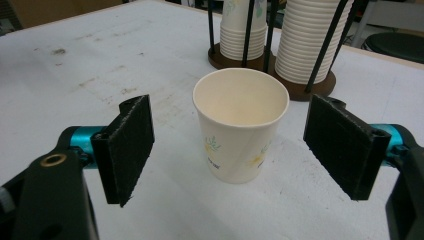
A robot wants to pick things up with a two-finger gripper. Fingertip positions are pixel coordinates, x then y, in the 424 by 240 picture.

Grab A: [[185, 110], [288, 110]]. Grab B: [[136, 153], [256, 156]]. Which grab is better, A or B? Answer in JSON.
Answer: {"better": "A", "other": "finger_hits_object"}

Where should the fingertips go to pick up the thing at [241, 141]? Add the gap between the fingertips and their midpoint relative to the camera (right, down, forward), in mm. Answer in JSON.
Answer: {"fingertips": [[183, 116], [295, 126]], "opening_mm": 90, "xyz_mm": [21, 1, 176]}

